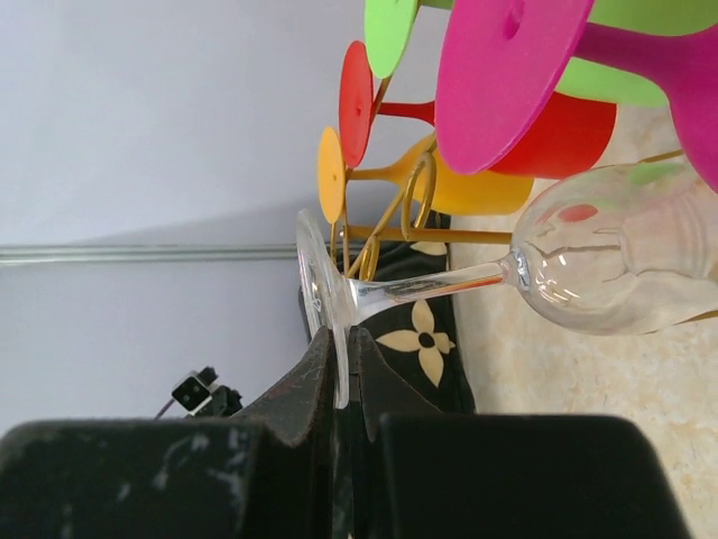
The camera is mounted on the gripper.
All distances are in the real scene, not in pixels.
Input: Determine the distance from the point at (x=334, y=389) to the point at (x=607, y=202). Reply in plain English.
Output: I'd say 13.2 centimeters.
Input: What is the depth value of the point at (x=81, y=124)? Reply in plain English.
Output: I'd say 60.3 centimeters.
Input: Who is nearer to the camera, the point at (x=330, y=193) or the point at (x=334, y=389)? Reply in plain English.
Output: The point at (x=334, y=389) is nearer the lens.
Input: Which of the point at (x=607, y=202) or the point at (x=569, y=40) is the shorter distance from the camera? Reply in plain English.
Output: Going with the point at (x=569, y=40).
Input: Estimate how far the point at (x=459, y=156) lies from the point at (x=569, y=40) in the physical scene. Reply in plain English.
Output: Roughly 4.6 centimeters in a straight line.
